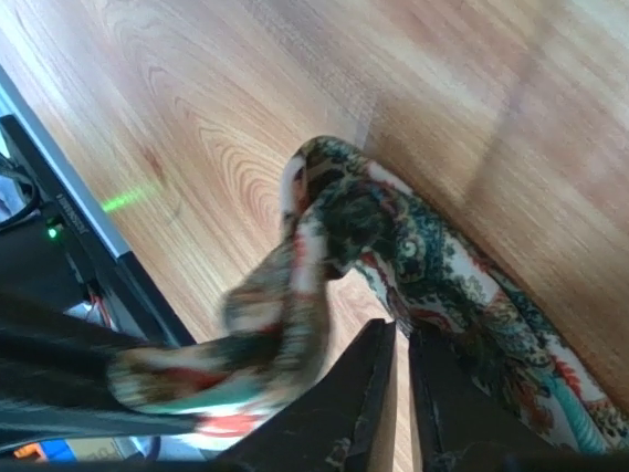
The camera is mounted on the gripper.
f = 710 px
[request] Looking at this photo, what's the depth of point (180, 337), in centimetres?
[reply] Approximately 38 centimetres.
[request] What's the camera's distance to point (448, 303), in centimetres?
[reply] It's roughly 13 centimetres from the lens.
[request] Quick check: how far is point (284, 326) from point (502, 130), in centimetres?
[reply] Straight line: 5 centimetres.
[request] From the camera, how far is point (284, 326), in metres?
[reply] 0.13 metres.
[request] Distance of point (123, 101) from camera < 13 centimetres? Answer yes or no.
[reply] No
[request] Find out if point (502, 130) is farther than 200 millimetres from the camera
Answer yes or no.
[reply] No
